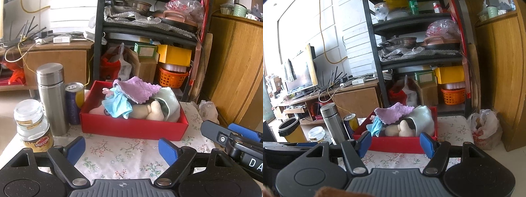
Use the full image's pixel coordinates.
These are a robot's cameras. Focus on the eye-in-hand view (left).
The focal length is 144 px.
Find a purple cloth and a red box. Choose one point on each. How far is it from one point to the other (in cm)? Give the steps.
Purple cloth: pixel (138, 89), depth: about 37.8 cm
Red box: pixel (132, 129), depth: about 36.0 cm
Difference across the image: about 10.3 cm
Depth difference = 37.8 - 36.0 = 1.8 cm
Distance = sqrt(difference across the image^2 + depth difference^2) = sqrt(10.3^2 + 1.8^2) = 10.5 cm
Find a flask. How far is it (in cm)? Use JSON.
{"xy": [52, 96], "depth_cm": 28.6}
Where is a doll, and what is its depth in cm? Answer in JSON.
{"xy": [140, 111], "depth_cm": 34.8}
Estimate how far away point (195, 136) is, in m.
0.404
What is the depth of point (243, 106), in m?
0.564
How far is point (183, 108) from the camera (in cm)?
52.3
